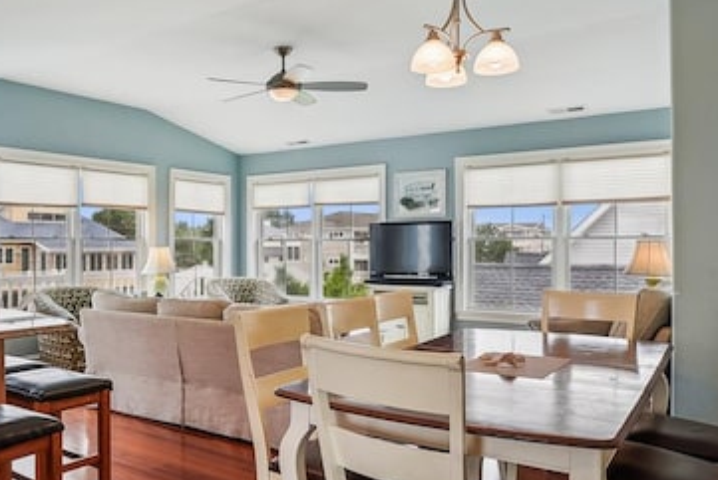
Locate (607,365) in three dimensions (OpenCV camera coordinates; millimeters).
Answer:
(928, 477, 2709)

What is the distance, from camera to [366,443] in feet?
5.98

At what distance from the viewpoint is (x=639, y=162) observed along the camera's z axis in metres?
6.96

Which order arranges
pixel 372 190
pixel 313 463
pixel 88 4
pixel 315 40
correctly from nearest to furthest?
pixel 313 463, pixel 88 4, pixel 315 40, pixel 372 190

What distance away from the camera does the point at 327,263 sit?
873cm

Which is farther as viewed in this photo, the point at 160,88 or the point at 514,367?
the point at 160,88

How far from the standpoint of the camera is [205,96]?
6.96m

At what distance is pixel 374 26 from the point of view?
4960mm

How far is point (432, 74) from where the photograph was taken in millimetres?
3109

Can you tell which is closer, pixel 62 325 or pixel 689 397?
pixel 62 325

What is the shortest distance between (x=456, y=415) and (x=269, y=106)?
6.27m

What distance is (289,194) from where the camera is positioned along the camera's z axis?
8.89 metres

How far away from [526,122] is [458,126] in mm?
711

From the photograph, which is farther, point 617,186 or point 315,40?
point 617,186

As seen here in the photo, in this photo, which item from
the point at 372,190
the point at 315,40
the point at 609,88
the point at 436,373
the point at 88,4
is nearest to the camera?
the point at 436,373

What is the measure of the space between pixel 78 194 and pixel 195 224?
1.99 m

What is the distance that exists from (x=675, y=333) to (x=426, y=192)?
13.7ft

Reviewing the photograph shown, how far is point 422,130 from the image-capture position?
7.89 metres

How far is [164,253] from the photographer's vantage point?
7.00 m

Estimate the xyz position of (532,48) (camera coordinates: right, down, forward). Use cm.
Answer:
(140, -159, 582)

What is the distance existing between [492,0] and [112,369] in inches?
144

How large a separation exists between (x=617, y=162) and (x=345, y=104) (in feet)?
9.12

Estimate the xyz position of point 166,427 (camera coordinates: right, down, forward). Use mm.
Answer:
(-1317, 1275, 4390)
